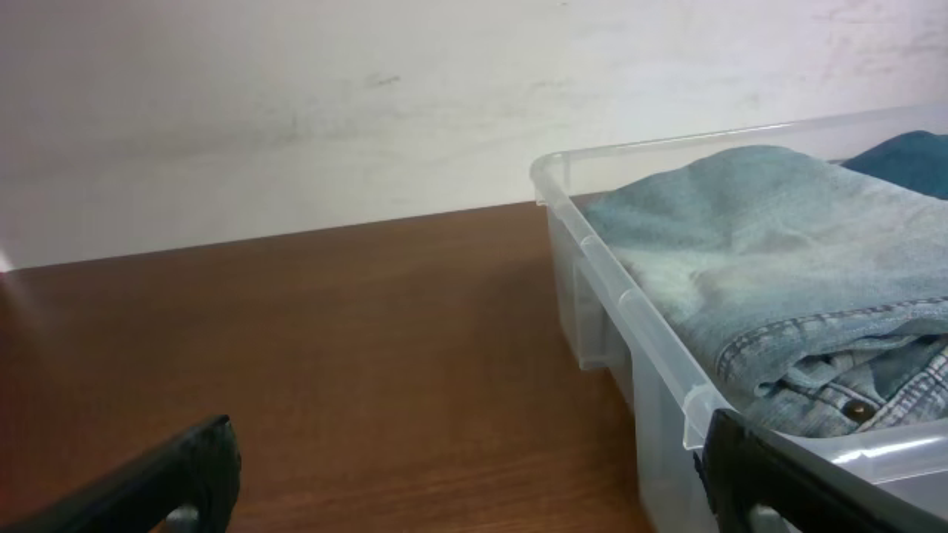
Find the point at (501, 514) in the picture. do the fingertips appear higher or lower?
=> higher
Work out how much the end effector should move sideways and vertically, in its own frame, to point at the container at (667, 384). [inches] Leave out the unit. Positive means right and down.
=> (2.4, 1.1)
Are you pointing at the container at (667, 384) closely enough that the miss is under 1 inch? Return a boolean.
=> false
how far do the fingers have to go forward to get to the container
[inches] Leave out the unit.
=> 2.0
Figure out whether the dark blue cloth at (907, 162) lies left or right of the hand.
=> right
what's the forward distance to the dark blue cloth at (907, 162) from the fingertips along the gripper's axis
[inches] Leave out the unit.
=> 10.6
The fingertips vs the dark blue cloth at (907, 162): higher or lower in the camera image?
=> lower
